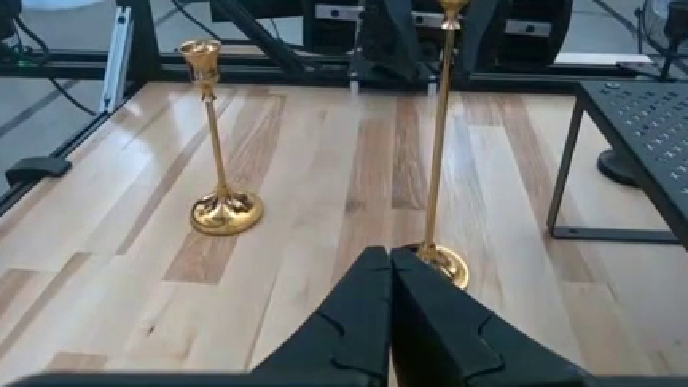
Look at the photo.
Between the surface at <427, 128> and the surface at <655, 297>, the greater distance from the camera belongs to the surface at <427, 128>.
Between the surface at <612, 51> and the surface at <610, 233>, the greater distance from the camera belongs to the surface at <612, 51>.
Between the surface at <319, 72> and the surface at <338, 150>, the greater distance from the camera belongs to the surface at <319, 72>.
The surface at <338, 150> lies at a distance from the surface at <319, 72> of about 18.6 cm.
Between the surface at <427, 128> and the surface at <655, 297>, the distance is 30.4 cm.
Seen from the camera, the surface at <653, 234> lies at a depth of 44.8 cm.
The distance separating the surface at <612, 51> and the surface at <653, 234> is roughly 316.2 cm.
